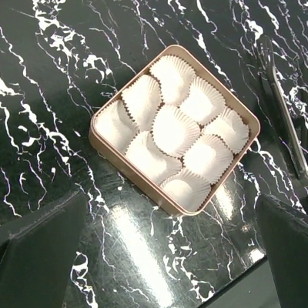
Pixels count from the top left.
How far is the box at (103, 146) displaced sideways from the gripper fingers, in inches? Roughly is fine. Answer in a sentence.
Centering the tool tip on the box at (103, 146) calls for a sideways translation of 4in to the left.
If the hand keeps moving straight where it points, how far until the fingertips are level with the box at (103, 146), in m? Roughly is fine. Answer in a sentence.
Looking down the gripper's axis, the fingertips are behind the box at (103, 146) by 0.18m.
